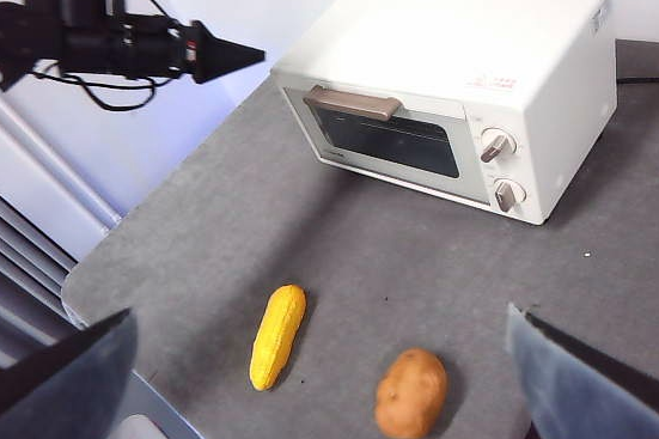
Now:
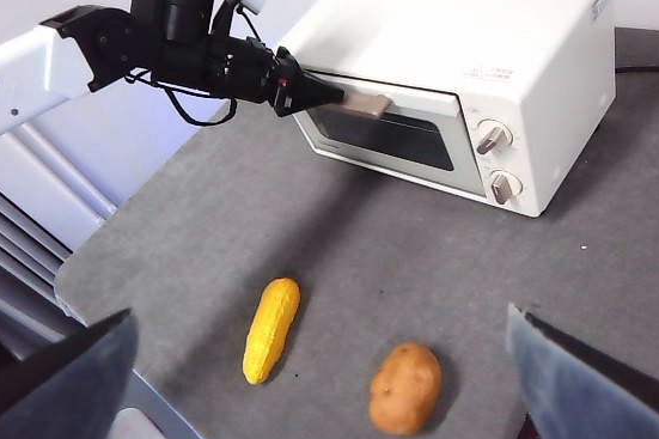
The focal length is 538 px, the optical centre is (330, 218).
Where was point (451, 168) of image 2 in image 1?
[456, 175]
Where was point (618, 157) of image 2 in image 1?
[620, 166]
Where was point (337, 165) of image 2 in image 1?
[342, 174]
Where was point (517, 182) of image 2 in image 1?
[521, 190]
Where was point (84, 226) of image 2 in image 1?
[90, 236]
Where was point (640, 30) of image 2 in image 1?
[640, 42]
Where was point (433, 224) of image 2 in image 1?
[437, 232]
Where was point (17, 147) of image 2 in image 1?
[21, 154]
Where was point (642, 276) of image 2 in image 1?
[645, 283]
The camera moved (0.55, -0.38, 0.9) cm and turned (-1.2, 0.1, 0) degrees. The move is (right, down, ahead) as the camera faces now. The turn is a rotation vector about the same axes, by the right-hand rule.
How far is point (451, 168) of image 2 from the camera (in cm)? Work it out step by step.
In image 1: (456, 175)
Lens distortion: small
Without the rotation = (456, 175) rotated by (1.2, -0.1, 0) degrees = (455, 164)
Shift in x = 455 − 451 = 4 px, too small to triangulate
Depth by eye ≈ 62.6 cm
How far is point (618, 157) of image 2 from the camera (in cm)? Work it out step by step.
In image 1: (620, 166)
Lens distortion: small
Without the rotation = (620, 166) rotated by (1.2, -0.1, 0) degrees = (619, 155)
Shift in y = 155 − 157 = -2 px, too small to triangulate
Depth by eye ≈ 64.0 cm
